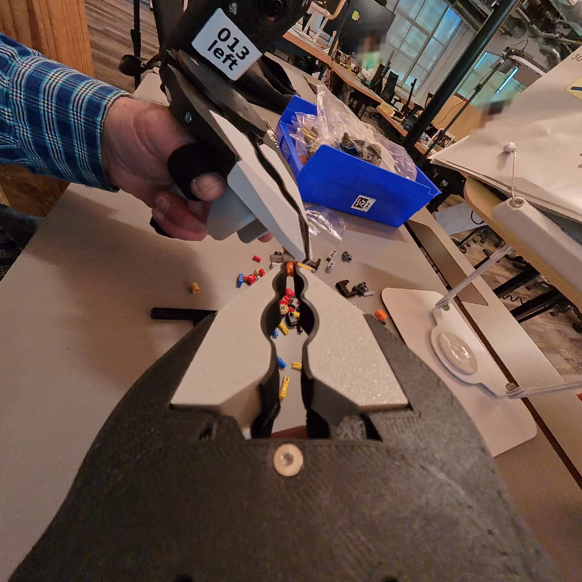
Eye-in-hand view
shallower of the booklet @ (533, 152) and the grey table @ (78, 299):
The grey table.
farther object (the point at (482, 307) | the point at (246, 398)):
The point at (482, 307).
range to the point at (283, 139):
475 mm.
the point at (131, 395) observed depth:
65 mm.
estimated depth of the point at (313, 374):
72 mm.
